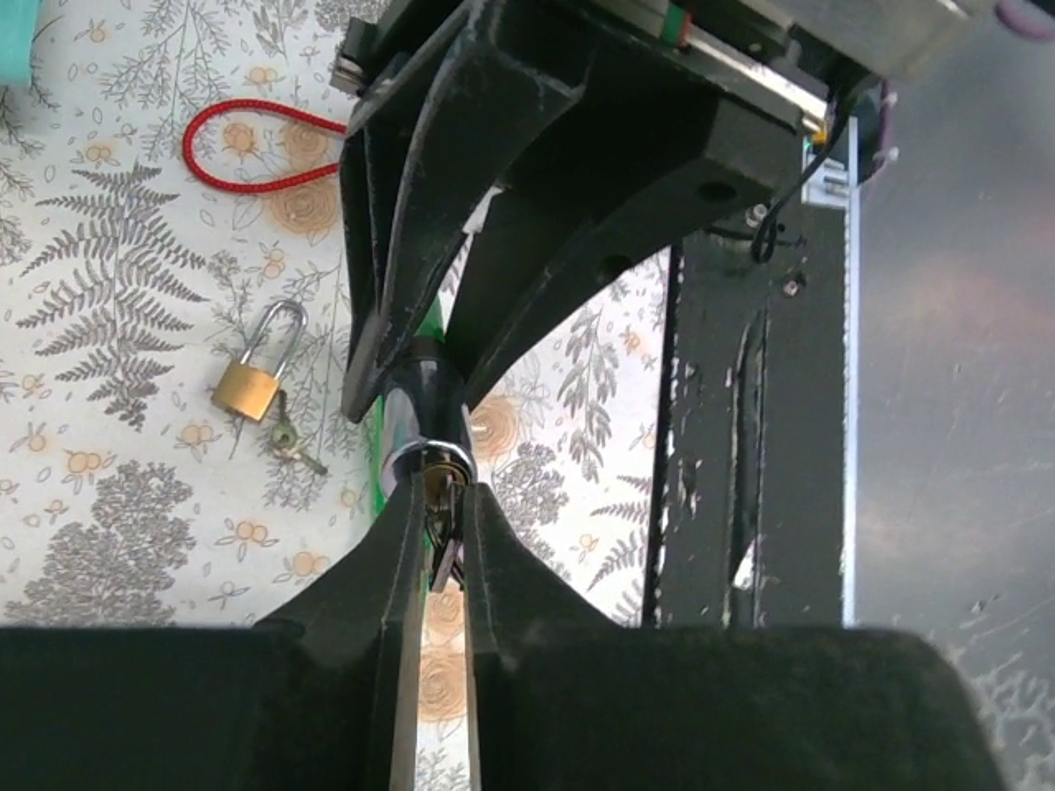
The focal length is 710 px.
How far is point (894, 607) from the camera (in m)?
0.43
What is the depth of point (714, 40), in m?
0.13
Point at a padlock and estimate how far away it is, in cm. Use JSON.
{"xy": [243, 394], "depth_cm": 38.6}
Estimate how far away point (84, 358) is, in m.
0.39
